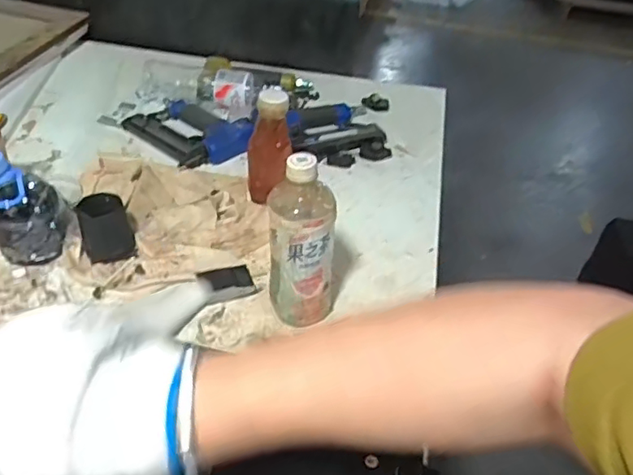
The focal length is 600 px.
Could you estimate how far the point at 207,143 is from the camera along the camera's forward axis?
3.070 ft

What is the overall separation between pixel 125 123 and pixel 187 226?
12.39 inches

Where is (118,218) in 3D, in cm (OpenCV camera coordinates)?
(-24.1, -2.3, 72.2)

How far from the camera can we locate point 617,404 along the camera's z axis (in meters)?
0.226

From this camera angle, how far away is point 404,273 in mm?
769

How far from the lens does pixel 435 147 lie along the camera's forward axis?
101.3 centimetres

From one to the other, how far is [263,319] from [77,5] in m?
0.901

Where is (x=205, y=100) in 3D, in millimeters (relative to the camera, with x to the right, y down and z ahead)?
(-196, -241, 1049)

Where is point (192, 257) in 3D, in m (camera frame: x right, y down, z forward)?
(-0.157, 0.025, 0.756)

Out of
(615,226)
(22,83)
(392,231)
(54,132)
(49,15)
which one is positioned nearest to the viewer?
(392,231)

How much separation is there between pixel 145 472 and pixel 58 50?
1.125m

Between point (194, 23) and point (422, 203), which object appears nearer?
point (422, 203)

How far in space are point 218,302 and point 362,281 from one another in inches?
7.19

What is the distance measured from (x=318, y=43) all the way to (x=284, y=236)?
2.231ft

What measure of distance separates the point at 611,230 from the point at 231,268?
136.7 centimetres

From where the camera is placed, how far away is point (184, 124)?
1034 millimetres

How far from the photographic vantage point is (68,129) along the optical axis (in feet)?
3.257

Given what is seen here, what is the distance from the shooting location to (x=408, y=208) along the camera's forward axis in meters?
0.882

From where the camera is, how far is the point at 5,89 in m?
1.061

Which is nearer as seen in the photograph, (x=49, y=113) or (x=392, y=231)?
(x=392, y=231)

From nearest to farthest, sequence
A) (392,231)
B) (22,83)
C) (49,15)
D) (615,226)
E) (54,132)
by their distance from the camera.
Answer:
1. (392,231)
2. (54,132)
3. (22,83)
4. (49,15)
5. (615,226)

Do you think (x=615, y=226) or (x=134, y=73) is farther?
(x=615, y=226)

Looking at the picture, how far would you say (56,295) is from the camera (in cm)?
70.6
